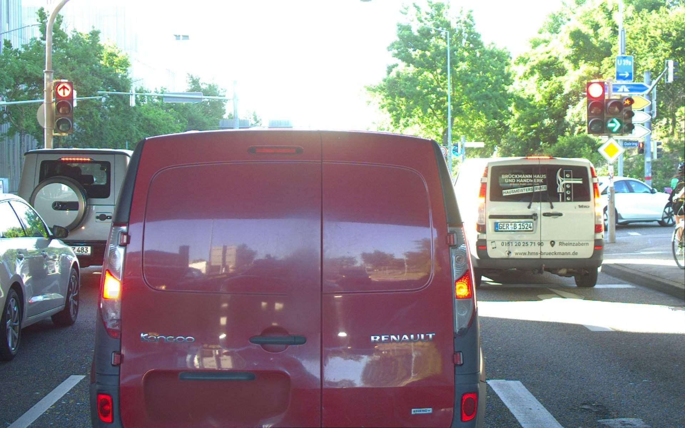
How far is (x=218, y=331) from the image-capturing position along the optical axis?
5.03 m

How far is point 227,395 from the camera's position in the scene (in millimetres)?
5113

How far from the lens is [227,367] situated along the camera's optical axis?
16.5ft

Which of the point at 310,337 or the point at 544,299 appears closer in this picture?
the point at 310,337

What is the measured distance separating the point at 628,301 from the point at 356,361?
1139 centimetres

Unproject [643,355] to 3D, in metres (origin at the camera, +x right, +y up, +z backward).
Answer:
(2.74, -1.30, -11.03)

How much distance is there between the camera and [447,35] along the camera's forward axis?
73812mm

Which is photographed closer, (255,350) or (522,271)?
(255,350)

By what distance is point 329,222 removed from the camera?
5085 mm

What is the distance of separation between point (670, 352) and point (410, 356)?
263 inches

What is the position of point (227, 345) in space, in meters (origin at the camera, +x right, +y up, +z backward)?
(-0.47, -0.56, -5.08)

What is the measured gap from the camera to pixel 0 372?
983 centimetres

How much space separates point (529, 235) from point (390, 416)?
457 inches

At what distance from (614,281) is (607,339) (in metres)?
6.70

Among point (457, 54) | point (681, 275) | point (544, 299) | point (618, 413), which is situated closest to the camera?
point (618, 413)

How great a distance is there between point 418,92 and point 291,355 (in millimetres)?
67331

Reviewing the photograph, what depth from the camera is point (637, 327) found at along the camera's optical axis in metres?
13.0

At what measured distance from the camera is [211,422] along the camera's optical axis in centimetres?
504

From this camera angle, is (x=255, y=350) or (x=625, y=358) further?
(x=625, y=358)

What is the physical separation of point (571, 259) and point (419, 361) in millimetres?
11638

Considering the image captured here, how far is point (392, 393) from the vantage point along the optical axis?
5.10m

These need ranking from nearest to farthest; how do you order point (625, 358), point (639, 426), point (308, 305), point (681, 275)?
point (308, 305)
point (639, 426)
point (625, 358)
point (681, 275)

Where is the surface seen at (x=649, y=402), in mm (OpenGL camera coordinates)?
(2207, -1369, -8719)
